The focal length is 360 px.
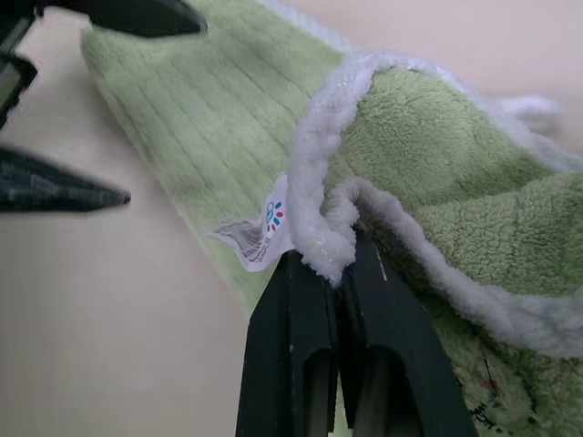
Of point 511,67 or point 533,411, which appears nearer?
point 533,411

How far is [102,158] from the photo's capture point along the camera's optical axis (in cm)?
20.5

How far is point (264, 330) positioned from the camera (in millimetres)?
63

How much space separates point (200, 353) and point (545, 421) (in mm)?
108

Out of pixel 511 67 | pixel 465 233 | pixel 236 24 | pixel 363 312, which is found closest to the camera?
pixel 363 312

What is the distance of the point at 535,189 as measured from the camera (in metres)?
0.087

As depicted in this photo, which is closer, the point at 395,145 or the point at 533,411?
the point at 533,411

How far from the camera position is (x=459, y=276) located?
77 mm

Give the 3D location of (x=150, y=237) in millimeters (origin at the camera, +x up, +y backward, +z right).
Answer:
(-9, -172, -65)

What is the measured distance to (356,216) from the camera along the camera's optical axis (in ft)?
0.254

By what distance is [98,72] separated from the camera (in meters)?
0.208

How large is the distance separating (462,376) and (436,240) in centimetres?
3.0

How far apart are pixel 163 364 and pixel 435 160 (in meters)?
0.123

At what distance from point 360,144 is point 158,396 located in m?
0.116

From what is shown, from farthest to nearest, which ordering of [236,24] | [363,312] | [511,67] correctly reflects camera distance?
[236,24] > [511,67] > [363,312]

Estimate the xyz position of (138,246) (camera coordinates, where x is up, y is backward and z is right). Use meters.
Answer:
(-0.013, -0.171, -0.070)

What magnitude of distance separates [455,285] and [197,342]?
0.331 feet

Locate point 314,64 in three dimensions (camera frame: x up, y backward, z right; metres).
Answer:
(0.073, -0.170, 0.013)

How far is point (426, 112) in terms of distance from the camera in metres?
0.112

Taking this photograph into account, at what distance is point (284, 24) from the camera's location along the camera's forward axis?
0.196 meters

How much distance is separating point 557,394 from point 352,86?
91 millimetres

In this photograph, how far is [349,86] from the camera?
0.109 meters
